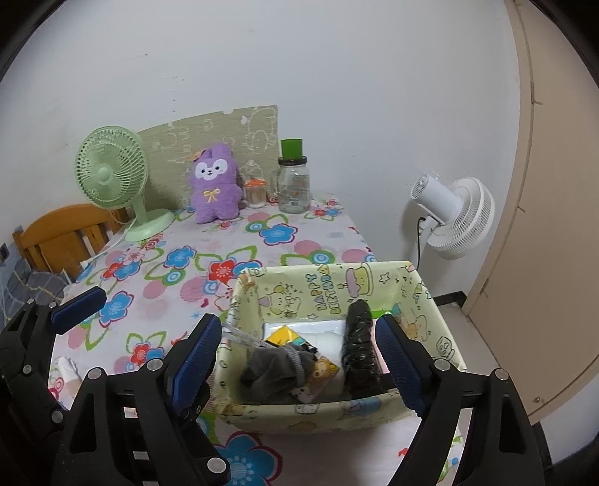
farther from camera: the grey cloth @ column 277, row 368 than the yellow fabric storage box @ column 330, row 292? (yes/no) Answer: No.
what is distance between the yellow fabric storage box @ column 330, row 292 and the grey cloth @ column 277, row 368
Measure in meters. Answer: Around 0.128 metres.
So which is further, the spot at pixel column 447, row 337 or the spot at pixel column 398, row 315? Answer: The spot at pixel column 398, row 315.
